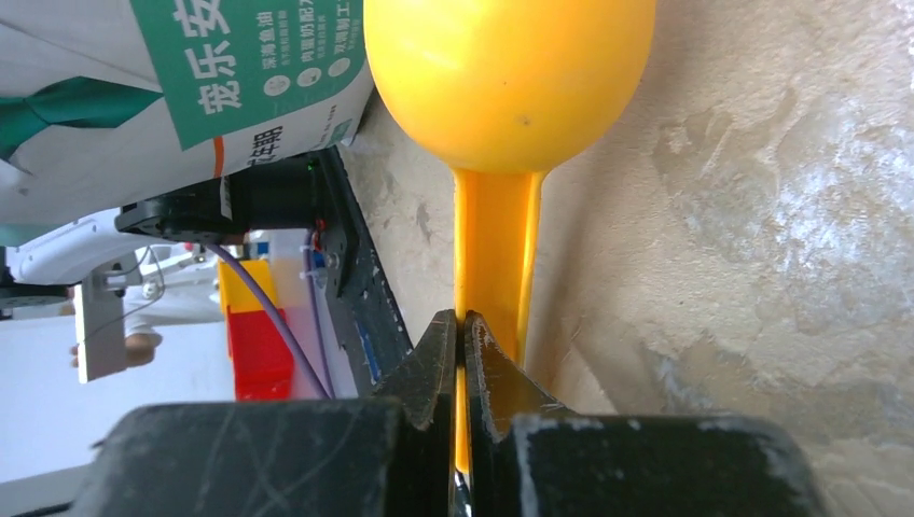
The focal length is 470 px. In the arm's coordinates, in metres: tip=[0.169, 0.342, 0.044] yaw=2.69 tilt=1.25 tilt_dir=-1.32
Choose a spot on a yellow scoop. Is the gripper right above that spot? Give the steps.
Yellow scoop: at (507, 65)
Where the gripper would land: (545, 339)
Gap right in the image ≈ 0.057 m (as if seen from straight overhead; perspective puts the point's pixel left of the landing spot)
Gap up in the image ≈ 0.064 m
Image right, in the arm's axes = (cos(yaw), sin(yaw)) = (cos(2.69), sin(2.69)) = (-0.900, 0.436)
Image up, in the arm's axes = (-sin(yaw), cos(yaw)) = (-0.436, -0.900)
Move = gap right × image right + gap up × image up = 0.057 × (-0.900, 0.436) + 0.064 × (-0.436, -0.900) = (-0.079, -0.033) m
New position = tip + move = (0.169, 0.342) + (-0.079, -0.033) = (0.090, 0.309) m
Length of the move = √((-0.079)² + (-0.033)²) = 0.086 m
Lined up (within 0.02 m)? 0.086 ≥ 0.02, so no
